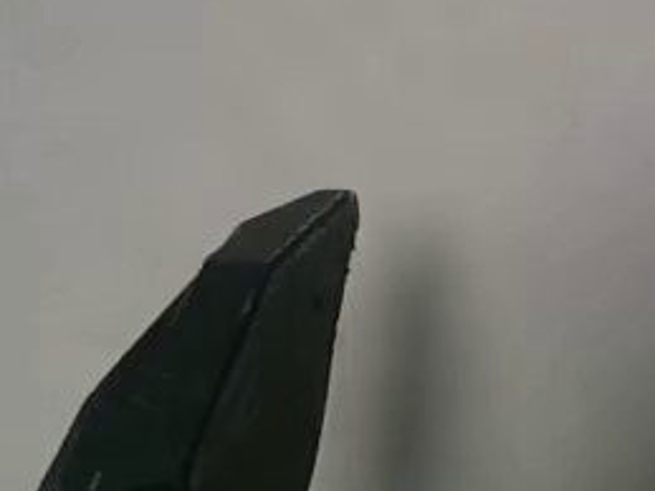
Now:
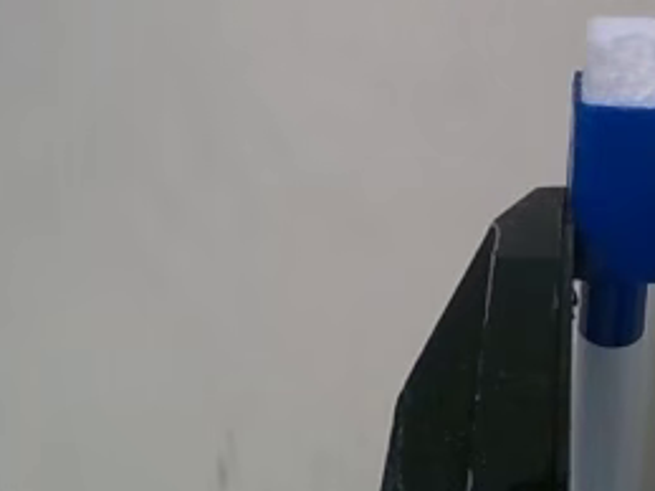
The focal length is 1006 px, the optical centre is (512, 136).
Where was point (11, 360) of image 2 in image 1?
[88, 257]
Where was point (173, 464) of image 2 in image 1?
hidden
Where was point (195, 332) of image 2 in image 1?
hidden
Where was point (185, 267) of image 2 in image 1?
[317, 177]
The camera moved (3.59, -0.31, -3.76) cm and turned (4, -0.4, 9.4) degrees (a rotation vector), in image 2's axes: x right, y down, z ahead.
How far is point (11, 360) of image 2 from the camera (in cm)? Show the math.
Same point in image 1: (88, 257)
Lens distortion: small
Corrected for the turn = (88, 257) rotated by (-4, 0.4, -9.4) degrees = (122, 396)
Shift in x = 122 - 11 = 111 px
Pixels from centre = 122 - 512 = -390 px
Depth = (focal length × move right - pixels from centre × move ahead) / shift = (1006 × 3.59 - (-390) × (-3.76)) / 111 = (3611.54 - 1466.4) / 111 = 2145.14 / 111 = 19.3 cm
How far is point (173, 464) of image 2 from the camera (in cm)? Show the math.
Same point in image 1: hidden, so can't triangulate
Estimated depth ≈ 18.8 cm
